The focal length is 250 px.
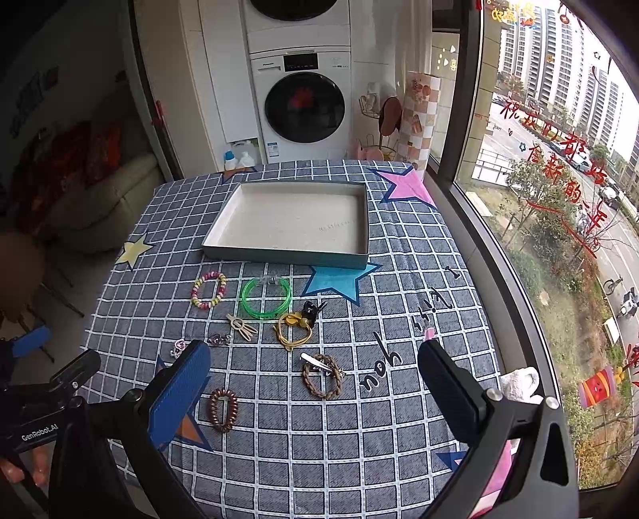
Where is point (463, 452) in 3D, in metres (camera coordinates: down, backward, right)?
(0.235, -0.210, 0.196)

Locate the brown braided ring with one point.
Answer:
(322, 377)

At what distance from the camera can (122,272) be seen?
434mm

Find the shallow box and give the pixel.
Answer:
(223, 244)

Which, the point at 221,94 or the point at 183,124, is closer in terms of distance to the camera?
the point at 183,124

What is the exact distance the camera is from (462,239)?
109.0 cm

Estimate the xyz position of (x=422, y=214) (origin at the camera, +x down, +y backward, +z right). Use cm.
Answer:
(-12.5, -48.0, 23.4)

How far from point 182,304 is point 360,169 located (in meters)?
0.53

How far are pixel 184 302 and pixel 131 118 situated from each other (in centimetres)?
150.7

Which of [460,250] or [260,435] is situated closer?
[260,435]

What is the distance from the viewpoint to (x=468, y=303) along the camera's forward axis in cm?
34.1

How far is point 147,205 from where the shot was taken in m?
0.58

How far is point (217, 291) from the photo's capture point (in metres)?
0.39

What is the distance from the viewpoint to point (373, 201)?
1.662 feet

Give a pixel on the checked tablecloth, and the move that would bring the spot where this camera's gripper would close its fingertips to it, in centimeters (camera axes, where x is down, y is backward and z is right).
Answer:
(279, 439), offset (16.8, -12.0, -4.2)

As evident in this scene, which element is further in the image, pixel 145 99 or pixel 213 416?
pixel 145 99

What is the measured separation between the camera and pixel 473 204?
1.07m

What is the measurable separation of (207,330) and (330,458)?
0.25m

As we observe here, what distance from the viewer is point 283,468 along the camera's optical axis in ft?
0.74

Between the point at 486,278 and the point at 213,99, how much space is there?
181.8cm
